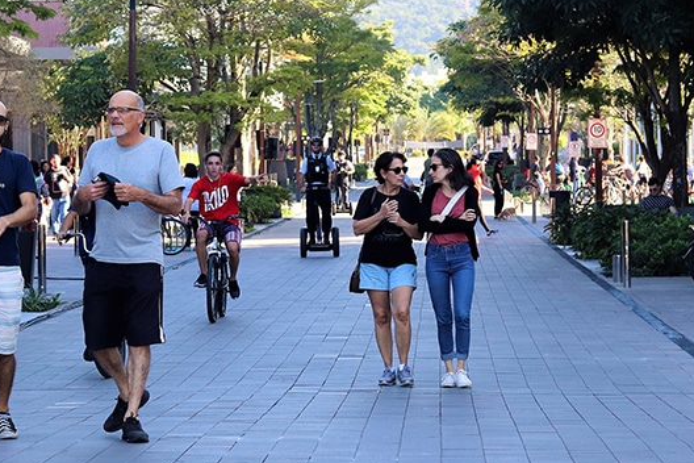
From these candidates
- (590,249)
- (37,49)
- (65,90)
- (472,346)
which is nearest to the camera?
(472,346)

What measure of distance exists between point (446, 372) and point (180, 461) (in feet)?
13.7

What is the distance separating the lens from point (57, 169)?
38.4 m

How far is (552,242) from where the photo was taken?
1355 inches

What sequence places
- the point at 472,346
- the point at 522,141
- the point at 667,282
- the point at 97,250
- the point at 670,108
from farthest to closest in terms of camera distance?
the point at 522,141 → the point at 670,108 → the point at 667,282 → the point at 472,346 → the point at 97,250

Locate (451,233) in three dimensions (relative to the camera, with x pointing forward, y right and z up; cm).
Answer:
(1232, 78, -1)

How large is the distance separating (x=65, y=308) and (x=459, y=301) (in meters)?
8.22

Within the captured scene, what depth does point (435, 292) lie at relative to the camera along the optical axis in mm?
12456

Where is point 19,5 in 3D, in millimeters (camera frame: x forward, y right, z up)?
(23837, -4730, 3251)

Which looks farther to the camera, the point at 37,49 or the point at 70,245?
the point at 37,49

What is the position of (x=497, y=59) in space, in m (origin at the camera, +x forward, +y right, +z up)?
(65.18, 5.92, 6.75)

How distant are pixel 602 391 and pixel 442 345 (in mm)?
1235

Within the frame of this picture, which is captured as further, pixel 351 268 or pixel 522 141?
pixel 522 141

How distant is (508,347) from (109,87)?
39.1 m

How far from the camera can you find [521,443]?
31.3 ft

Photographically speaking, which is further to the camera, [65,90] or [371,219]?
[65,90]

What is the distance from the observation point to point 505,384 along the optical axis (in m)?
12.5

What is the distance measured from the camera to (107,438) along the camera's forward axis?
32.2ft

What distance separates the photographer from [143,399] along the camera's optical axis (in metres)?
9.81

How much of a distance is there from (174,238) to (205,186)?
16.4 m

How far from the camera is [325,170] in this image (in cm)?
2866

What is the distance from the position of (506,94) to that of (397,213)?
60.9 metres

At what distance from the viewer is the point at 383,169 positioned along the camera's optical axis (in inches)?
486
